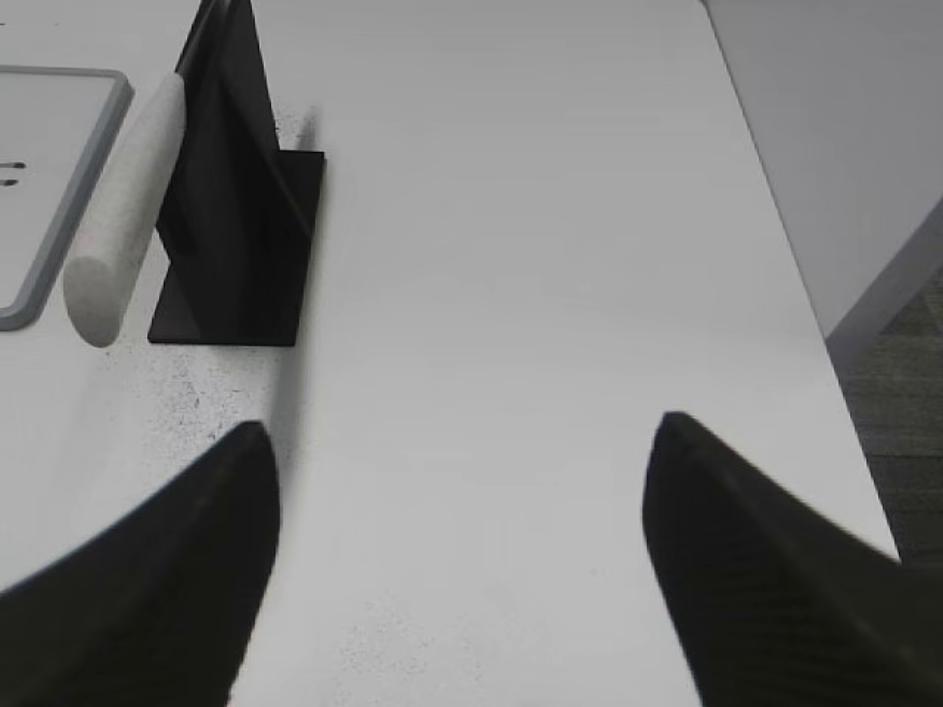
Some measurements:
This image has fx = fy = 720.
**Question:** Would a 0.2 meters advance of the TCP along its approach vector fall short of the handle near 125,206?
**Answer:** nope

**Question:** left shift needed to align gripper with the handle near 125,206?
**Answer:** yep

